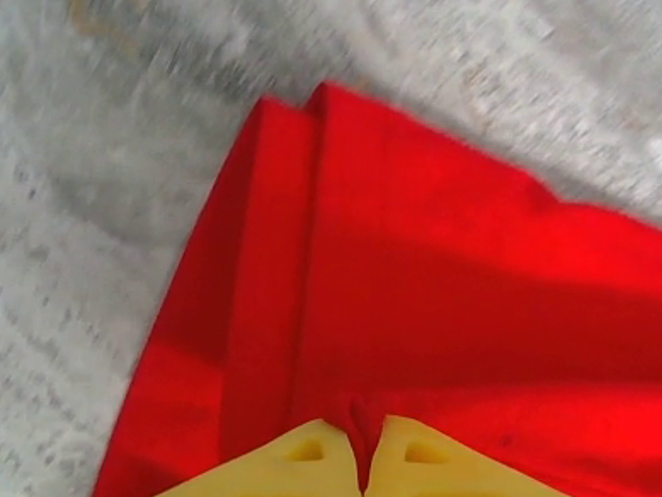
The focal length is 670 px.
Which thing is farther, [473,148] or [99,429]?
[473,148]

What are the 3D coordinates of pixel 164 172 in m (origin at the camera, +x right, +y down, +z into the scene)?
(-0.035, -0.016, 0.139)

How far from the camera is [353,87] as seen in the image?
0.503 ft

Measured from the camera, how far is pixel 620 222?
7.05 inches

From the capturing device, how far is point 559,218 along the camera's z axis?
171 millimetres

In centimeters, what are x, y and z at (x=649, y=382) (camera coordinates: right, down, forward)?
(8.7, 3.6, 18.0)

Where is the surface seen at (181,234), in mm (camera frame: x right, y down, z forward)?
(-31, -3, 141)

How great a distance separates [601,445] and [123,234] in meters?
0.130

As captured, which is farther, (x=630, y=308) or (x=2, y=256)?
(x=630, y=308)

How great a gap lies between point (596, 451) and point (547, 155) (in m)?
0.078

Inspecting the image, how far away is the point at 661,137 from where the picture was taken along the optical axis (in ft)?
0.611

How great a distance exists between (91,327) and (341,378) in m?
0.053

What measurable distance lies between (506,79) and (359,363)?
8.1cm

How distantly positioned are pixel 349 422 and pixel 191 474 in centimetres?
6.3

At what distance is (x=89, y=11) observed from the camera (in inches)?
5.24

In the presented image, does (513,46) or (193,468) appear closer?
(193,468)

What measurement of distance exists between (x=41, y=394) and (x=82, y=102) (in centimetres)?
5.8

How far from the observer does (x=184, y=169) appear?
14.1 cm

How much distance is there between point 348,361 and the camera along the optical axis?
149mm

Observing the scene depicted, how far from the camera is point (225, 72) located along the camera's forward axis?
0.143 meters

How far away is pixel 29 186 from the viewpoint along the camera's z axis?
130 mm
